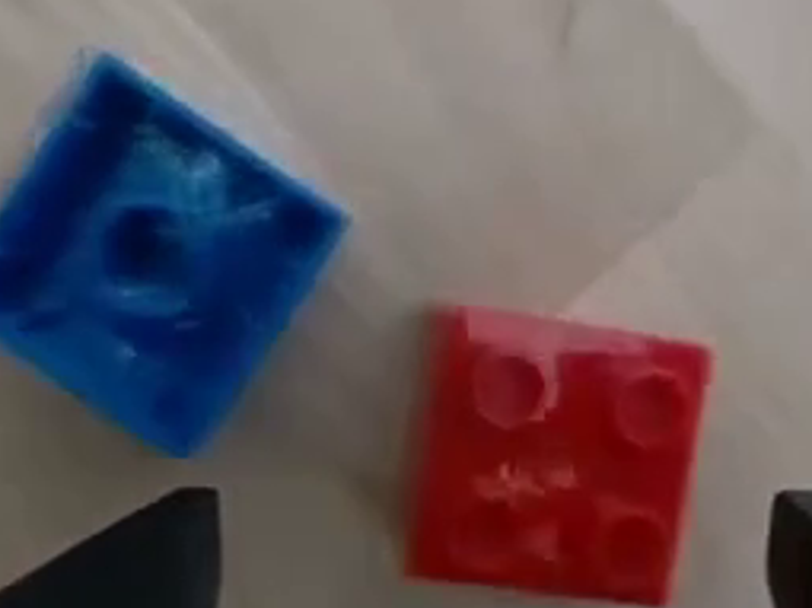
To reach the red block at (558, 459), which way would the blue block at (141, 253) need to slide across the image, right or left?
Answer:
right
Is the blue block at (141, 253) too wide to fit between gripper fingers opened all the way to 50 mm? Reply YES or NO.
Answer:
NO
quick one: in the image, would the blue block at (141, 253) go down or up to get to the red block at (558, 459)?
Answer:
down
